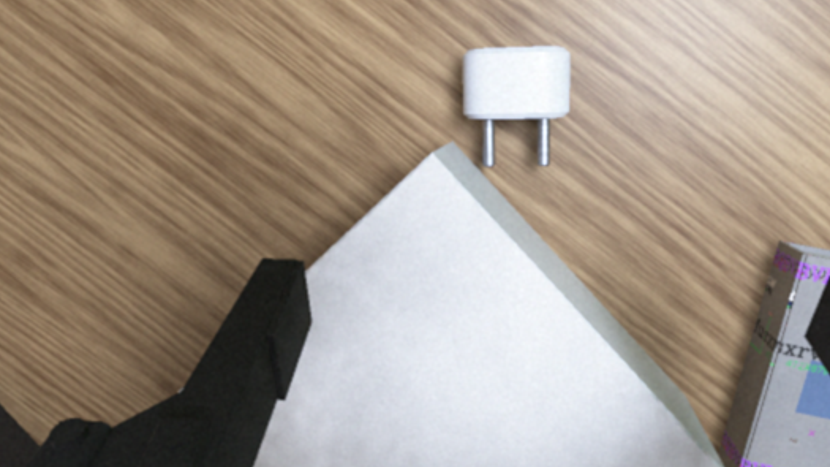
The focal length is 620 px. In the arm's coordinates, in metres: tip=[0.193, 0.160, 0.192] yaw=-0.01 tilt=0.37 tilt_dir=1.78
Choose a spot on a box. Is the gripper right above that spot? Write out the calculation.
Box: pixel (459, 417)
Going straight down, the gripper lands at: (545, 214)
Gap right in the image ~ -0.025 m
Gap up in the image ~ -0.055 m
Image right, in the arm's axes = (cos(yaw), sin(yaw)) = (cos(-0.01), sin(-0.01)) = (1.000, -0.010)
Image up, in the arm's axes = (-sin(yaw), cos(yaw)) = (0.010, 1.000)
Move = gap right * image right + gap up * image up = -0.025 * (1.000, -0.010) + (-0.055) * (0.010, 1.000) = (-0.026, -0.055) m
New position = tip + move = (0.193, 0.160) + (-0.026, -0.055) = (0.167, 0.105) m
Distance to move = sqrt((-0.026)**2 + (-0.055)**2) = 0.061 m
Lined up (within 0.02 m)? 0.061 >= 0.02, so no
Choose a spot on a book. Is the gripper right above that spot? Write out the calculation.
Book: pixel (821, 459)
Going straight down, the gripper lands at: (545, 214)
Gap right in the image ~ 0.099 m
Gap up in the image ~ -0.080 m
Image right, in the arm's axes = (cos(yaw), sin(yaw)) = (cos(-0.01), sin(-0.01)) = (1.000, -0.010)
Image up, in the arm's axes = (-sin(yaw), cos(yaw)) = (0.010, 1.000)
Move = gap right * image right + gap up * image up = 0.099 * (1.000, -0.010) + (-0.080) * (0.010, 1.000) = (0.098, -0.081) m
New position = tip + move = (0.193, 0.160) + (0.098, -0.081) = (0.291, 0.079) m
Distance to move = sqrt(0.098**2 + (-0.081)**2) = 0.127 m
Lined up (within 0.02 m)? 0.127 >= 0.02, so no
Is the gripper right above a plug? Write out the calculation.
Plug: pixel (516, 91)
Going straight down, the gripper lands at: (545, 214)
Gap right in the image ~ -0.012 m
Gap up in the image ~ 0.044 m
Image right, in the arm's axes = (cos(yaw), sin(yaw)) = (cos(-0.01), sin(-0.01)) = (1.000, -0.010)
Image up, in the arm's axes = (-sin(yaw), cos(yaw)) = (0.010, 1.000)
Move = gap right * image right + gap up * image up = -0.012 * (1.000, -0.010) + 0.044 * (0.010, 1.000) = (-0.012, 0.044) m
New position = tip + move = (0.193, 0.160) + (-0.012, 0.044) = (0.181, 0.204) m
Distance to move = sqrt((-0.012)**2 + 0.044**2) = 0.046 m
Lined up (within 0.02 m)? 0.046 >= 0.02, so no
